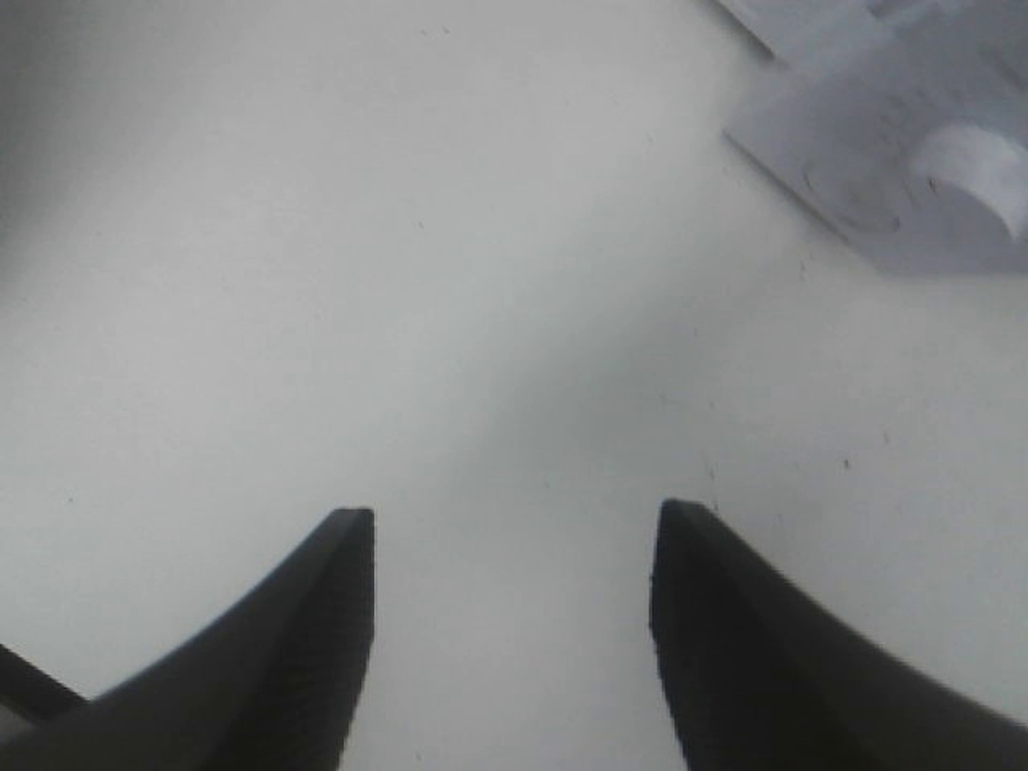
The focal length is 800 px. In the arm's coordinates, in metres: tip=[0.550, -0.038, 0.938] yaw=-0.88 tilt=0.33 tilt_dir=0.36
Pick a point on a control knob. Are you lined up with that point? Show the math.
Control knob: pixel (972, 169)
Spot straight below the gripper: (448, 410)
Error right in the picture ~ 0.124 m
Error up in the picture ~ 0.074 m
Picture right, in the arm's axes = (cos(yaw), sin(yaw)) = (cos(-0.88), sin(-0.88)) = (0.637, -0.771)
Picture up, in the arm's axes = (-sin(yaw), cos(yaw)) = (0.771, 0.637)
Move = error right * picture right + error up * picture up = 0.124 * (0.637, -0.771) + 0.074 * (0.771, 0.637) = (0.136, -0.048) m
New position = tip + move = (0.550, -0.038) + (0.136, -0.048) = (0.686, -0.086) m
Length of the move = sqrt(0.136**2 + (-0.048)**2) = 0.144 m
Lined up (within 0.02 m)? 0.144 >= 0.02, so no
